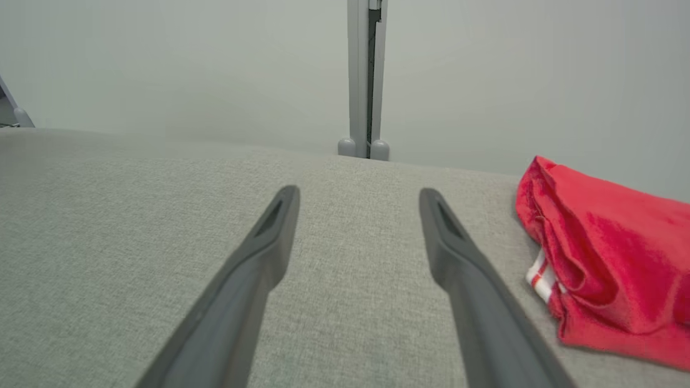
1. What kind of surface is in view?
A flat, light grey fabric-like surface
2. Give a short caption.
Gripper over a grey surface with folded red fabric
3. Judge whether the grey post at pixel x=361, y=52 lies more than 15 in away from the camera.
yes
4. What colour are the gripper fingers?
Grey
